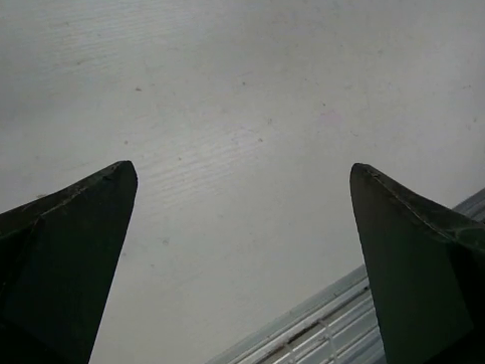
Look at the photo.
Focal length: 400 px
lateral gap to the ribbed metal rail at [324, 329] - Right 0.084 m.
fingertips to the ribbed metal rail at [324, 329] along approach axis - 0.023 m.
